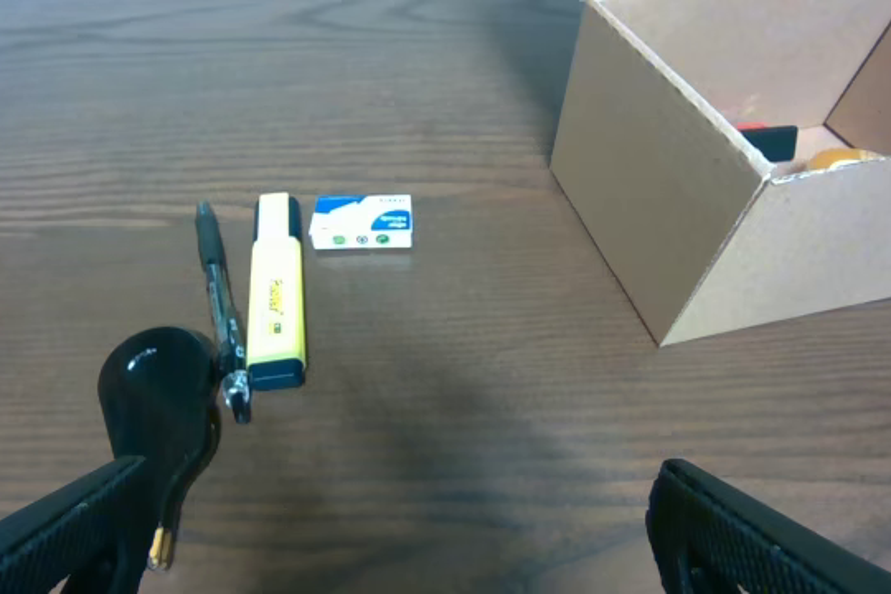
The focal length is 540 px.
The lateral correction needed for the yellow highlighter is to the left.
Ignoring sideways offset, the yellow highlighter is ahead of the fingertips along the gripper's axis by 15.3 centimeters.
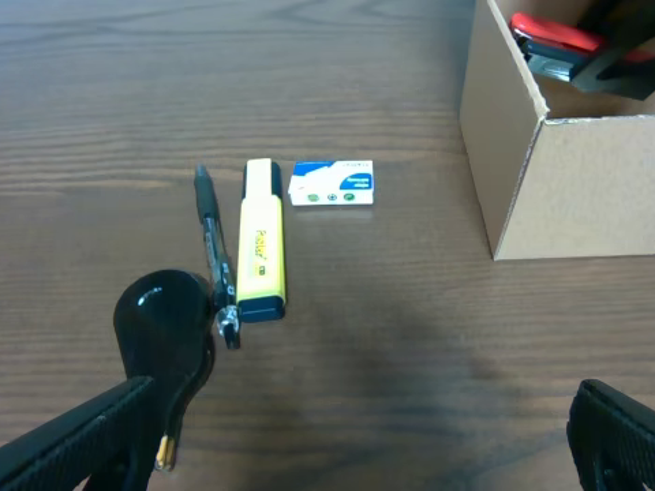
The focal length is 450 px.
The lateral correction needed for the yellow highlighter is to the left.
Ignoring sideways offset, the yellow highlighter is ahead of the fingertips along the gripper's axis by 15.3 centimeters.
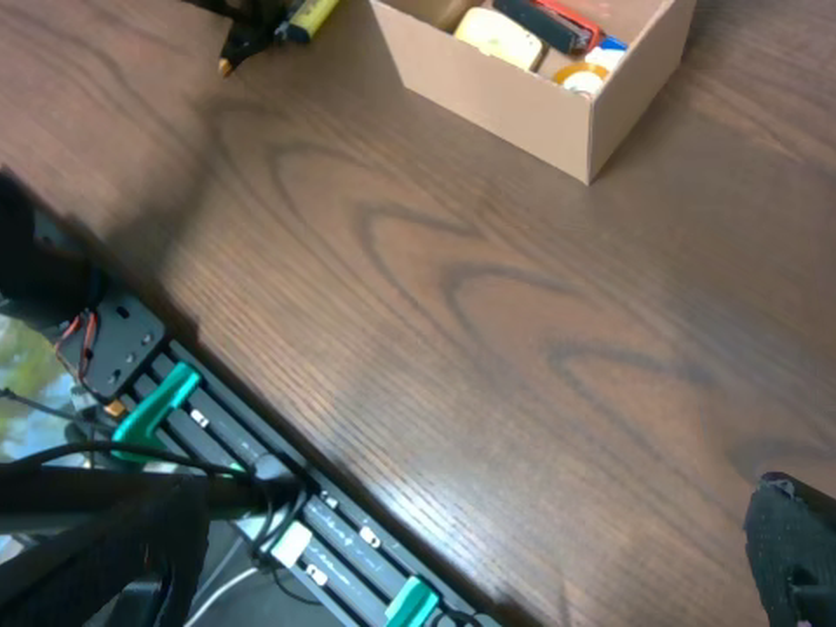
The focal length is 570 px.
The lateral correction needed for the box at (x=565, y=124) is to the right.
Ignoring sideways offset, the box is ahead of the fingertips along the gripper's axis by 34.4 centimeters.
